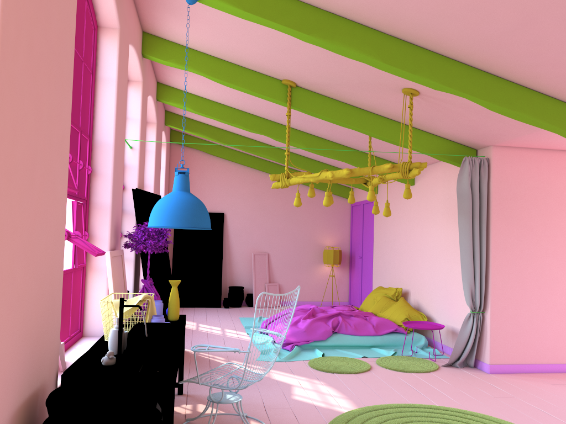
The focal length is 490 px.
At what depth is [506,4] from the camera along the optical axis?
11.5ft

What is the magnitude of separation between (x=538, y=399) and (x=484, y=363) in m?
1.11

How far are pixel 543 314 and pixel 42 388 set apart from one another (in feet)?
19.8

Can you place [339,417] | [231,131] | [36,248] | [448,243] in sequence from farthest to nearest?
[231,131] → [448,243] → [339,417] → [36,248]

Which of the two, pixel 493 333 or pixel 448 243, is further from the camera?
pixel 448 243

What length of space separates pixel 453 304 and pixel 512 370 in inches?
47.7

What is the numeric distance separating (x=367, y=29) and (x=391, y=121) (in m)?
2.29

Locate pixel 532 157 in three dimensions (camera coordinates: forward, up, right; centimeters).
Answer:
(646, 79, 329)

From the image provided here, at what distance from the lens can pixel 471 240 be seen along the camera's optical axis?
6.35 m

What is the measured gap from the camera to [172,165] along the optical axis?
38.1 ft

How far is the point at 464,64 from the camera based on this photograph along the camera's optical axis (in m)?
4.49

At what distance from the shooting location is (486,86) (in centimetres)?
452

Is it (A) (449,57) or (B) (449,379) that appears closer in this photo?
(A) (449,57)

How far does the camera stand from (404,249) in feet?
29.4

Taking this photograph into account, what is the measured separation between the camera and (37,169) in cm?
241

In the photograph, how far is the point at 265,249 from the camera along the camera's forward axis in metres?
11.9

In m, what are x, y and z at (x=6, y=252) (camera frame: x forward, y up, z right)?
(2.06, -0.15, -1.16)

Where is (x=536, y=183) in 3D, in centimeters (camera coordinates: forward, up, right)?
(646, 46, 334)

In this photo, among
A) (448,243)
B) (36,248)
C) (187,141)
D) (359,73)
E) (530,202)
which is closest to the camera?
(36,248)

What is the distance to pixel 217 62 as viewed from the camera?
6.15 m

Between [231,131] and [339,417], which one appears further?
[231,131]

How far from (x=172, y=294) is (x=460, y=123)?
393 cm

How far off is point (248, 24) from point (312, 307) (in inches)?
199
